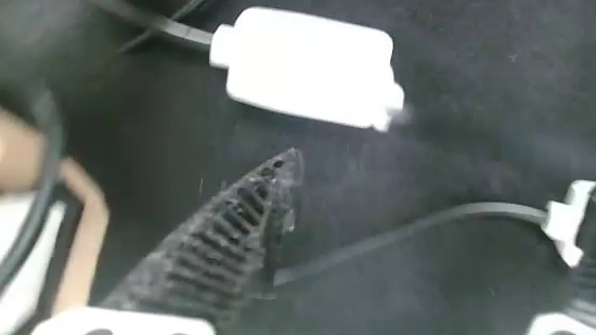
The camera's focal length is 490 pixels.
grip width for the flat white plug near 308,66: 0.032 metres
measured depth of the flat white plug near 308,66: 0.152 metres
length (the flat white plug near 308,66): 0.063 metres
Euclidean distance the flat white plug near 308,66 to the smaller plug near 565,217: 0.101 metres
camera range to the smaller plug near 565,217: 0.168 metres
